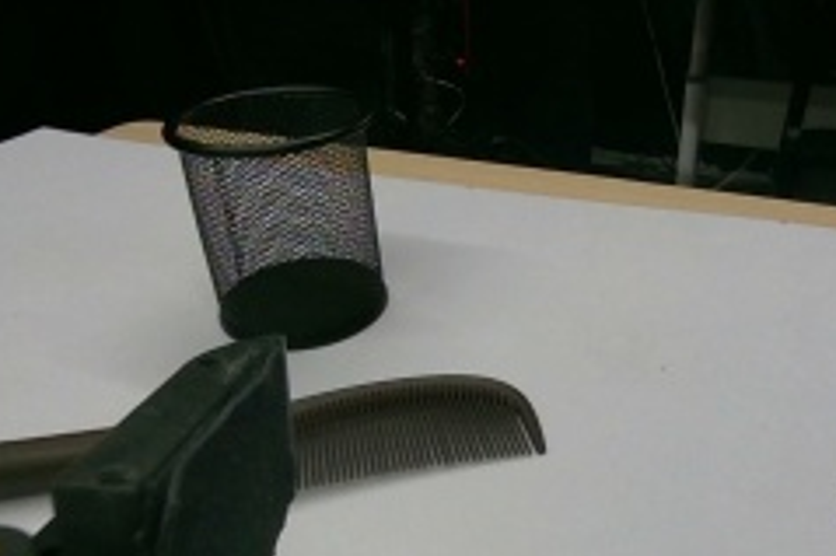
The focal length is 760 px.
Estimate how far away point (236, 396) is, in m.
0.079
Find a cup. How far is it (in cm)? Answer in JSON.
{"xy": [257, 173], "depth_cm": 30.5}
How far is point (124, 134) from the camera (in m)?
0.688
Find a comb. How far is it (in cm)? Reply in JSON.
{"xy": [411, 424], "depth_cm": 30.2}
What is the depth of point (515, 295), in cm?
39.0
